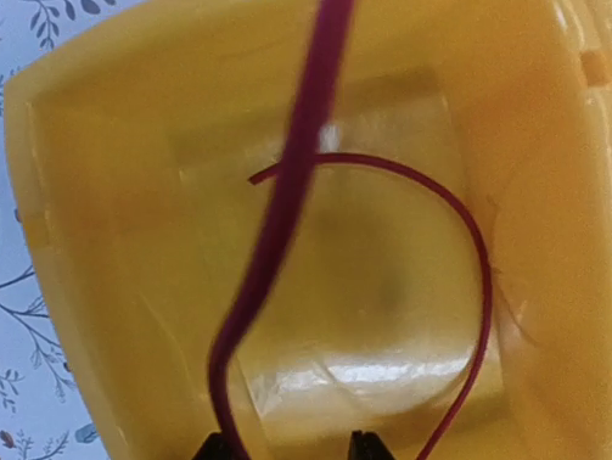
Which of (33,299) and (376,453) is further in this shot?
(33,299)

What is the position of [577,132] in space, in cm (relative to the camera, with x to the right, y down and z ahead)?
(5.1, -1.8, 6.5)

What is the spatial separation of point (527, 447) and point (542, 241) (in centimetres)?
8.6

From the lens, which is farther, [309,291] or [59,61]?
[309,291]

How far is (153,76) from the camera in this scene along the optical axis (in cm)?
8.0

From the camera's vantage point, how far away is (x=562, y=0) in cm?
6.0

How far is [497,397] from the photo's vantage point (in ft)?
0.475

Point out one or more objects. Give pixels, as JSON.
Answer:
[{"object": "separate red cable", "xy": [487, 295]}]

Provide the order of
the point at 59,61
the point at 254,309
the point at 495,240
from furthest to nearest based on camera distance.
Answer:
the point at 254,309 > the point at 495,240 > the point at 59,61

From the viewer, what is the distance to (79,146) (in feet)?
0.258

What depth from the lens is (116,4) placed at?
0.466 feet

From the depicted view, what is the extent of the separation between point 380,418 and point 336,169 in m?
0.096

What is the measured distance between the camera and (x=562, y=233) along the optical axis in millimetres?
79

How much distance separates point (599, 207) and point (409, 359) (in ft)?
0.322

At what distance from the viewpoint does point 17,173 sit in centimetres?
6.8

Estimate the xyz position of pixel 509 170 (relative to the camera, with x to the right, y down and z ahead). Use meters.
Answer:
(0.054, -0.016, 0.101)

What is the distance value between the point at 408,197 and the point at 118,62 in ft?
0.338

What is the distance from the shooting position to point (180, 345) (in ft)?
0.354
